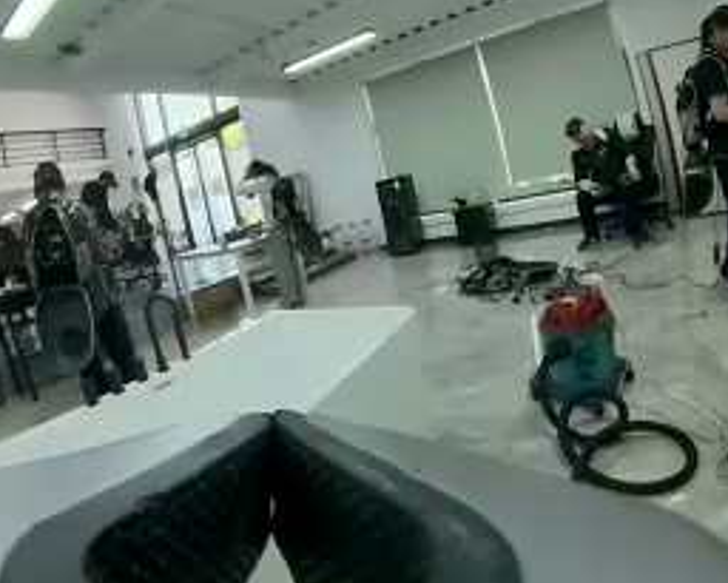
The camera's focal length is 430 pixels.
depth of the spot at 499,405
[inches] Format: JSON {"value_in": 79.9}
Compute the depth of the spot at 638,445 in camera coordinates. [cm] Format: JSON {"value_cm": 150.3}
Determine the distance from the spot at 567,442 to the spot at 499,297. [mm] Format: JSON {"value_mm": 2050}
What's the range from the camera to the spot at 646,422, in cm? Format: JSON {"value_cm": 152.3}
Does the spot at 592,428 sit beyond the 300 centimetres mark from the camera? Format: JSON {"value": false}
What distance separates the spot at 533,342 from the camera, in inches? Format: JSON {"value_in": 101.5}
